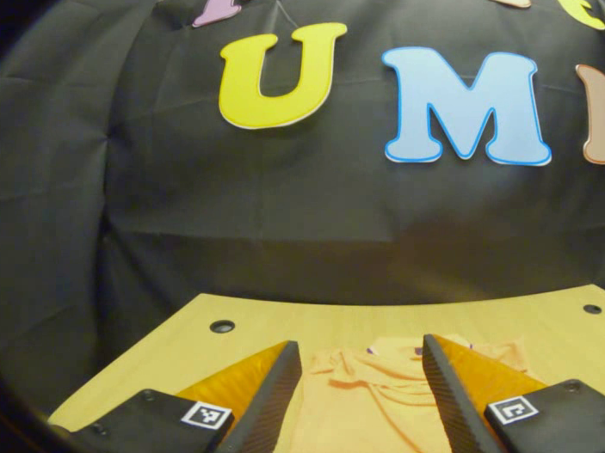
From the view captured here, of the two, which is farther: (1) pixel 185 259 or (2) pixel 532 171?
(1) pixel 185 259

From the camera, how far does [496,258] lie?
0.520m

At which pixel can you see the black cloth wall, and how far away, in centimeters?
[360, 208], 57.7 centimeters

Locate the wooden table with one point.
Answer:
[583, 344]

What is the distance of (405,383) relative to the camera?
335 millimetres

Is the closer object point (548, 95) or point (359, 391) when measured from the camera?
point (359, 391)

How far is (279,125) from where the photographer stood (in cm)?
61.4

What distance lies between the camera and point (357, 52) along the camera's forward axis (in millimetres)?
535

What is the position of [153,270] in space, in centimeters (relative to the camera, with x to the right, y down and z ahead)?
(-47.9, 15.3, 77.4)

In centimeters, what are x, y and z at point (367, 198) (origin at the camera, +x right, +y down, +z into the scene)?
(13.6, -6.9, 57.0)

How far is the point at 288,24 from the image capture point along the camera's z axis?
1.921 ft

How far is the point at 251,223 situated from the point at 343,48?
53.9cm

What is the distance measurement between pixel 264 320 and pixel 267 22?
0.915 metres

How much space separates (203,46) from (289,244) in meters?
0.756

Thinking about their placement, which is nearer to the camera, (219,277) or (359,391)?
(359,391)

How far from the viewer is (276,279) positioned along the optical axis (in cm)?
66.4

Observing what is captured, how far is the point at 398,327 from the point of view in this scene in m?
0.506

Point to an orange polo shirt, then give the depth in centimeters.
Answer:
(360, 413), 28.9 centimeters

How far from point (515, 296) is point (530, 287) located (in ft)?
0.164

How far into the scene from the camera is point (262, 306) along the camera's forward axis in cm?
64.6
